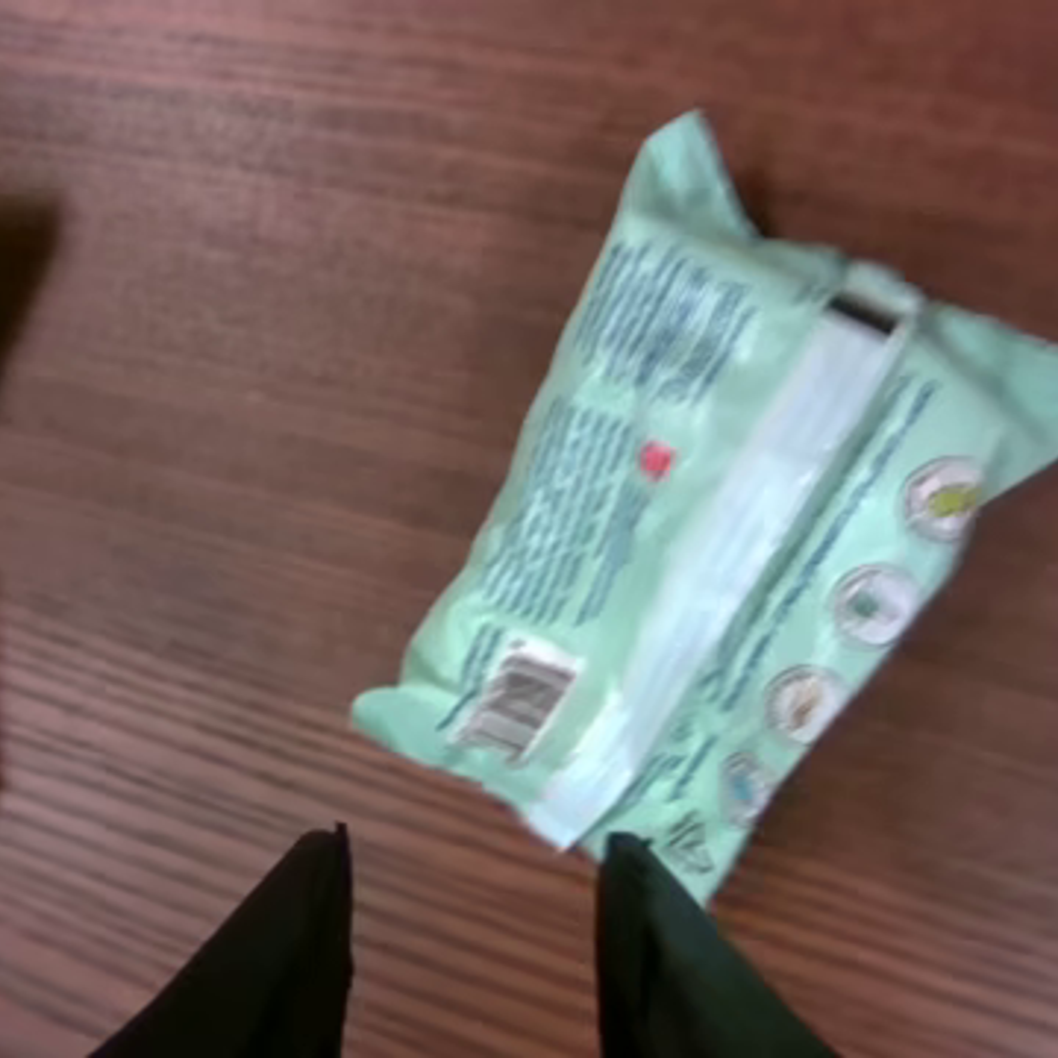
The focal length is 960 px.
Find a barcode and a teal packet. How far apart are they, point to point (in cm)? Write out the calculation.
Barcode: at (530, 680), depth ~ 16.6 cm
Teal packet: at (786, 421), depth ~ 14.1 cm
Offset in the image plane ~ 5.6 cm
Depth offset = 16.6 - 14.1 = 2.5 cm
Distance = sqrt(offset in the image plane**2 + depth offset**2) = sqrt(5.6**2 + 2.5**2) = 6.1 cm
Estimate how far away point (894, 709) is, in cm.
18.3
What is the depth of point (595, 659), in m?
0.162
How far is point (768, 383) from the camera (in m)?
0.140
